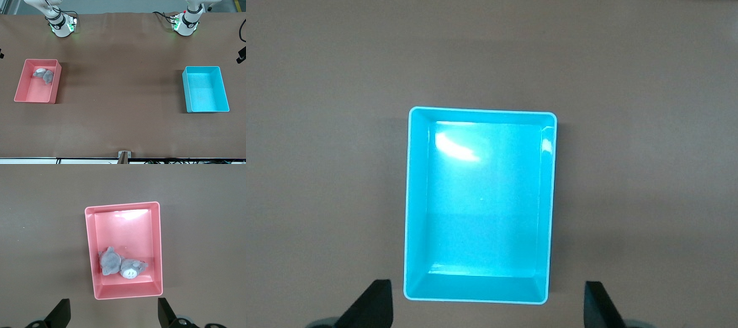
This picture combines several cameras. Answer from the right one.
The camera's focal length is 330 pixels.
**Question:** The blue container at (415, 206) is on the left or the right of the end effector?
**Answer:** My answer: left.

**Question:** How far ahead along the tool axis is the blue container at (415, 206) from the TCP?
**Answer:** Still 0.406m.

